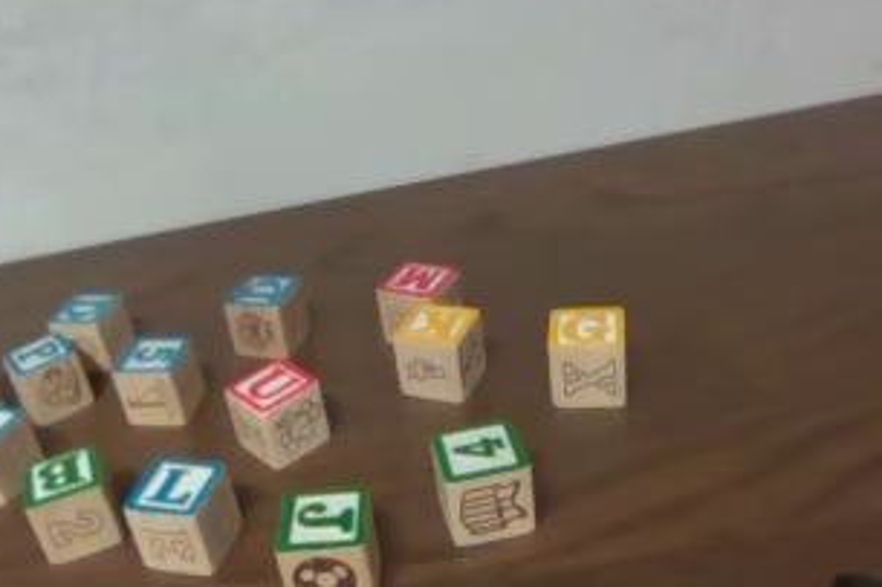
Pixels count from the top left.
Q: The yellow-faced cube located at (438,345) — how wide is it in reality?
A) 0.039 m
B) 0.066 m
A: A
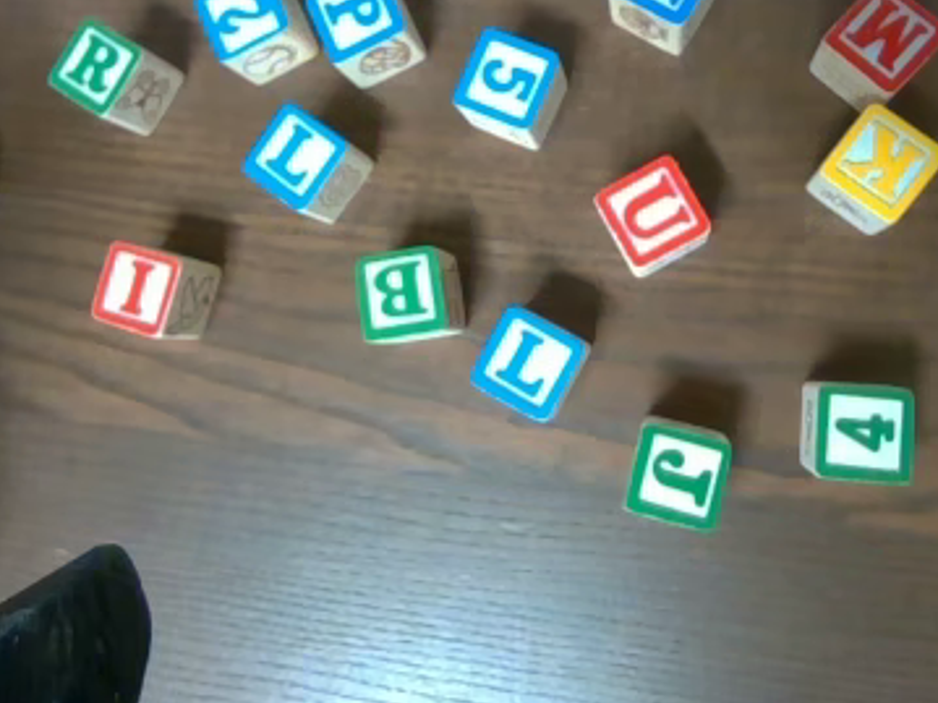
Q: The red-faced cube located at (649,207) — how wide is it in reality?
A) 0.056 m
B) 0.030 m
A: B
